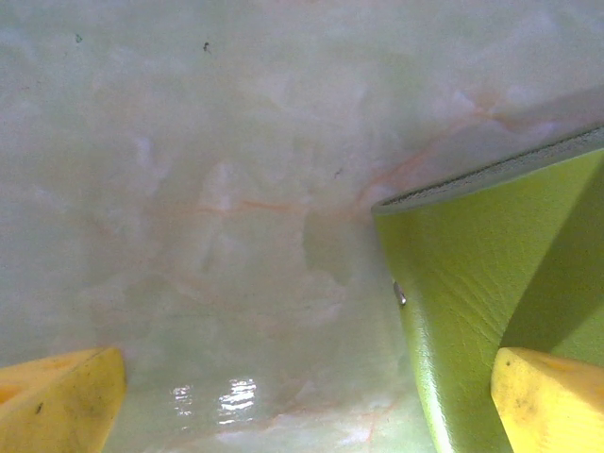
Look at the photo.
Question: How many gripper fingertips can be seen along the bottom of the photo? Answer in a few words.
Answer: Two fingertips

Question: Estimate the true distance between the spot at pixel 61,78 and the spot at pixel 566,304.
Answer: About 12.9cm.

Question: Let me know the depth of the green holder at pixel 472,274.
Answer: Around 8.3cm.

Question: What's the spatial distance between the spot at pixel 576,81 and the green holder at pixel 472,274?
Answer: Just about 6.3cm.

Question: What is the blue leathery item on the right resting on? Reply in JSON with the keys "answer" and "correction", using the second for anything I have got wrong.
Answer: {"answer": "a pale, marble-patterned surface", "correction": "the leathery item is green, not blue"}

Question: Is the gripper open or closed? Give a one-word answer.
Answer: Open

